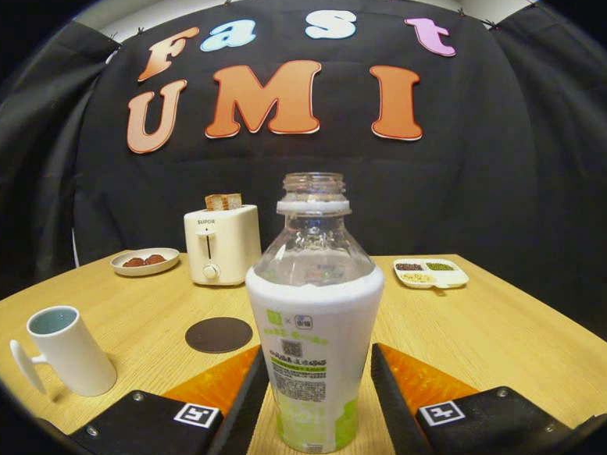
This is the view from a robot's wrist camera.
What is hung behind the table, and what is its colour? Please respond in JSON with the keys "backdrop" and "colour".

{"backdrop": "curtain", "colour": "black"}

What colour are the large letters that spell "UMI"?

The large letters that spell "UMI" are orange.

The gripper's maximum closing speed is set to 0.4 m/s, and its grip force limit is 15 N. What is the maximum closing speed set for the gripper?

0.4 m/s

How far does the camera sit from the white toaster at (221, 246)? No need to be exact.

441mm.

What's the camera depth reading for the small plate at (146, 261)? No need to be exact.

557mm.

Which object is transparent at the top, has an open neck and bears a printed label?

A plastic bottle

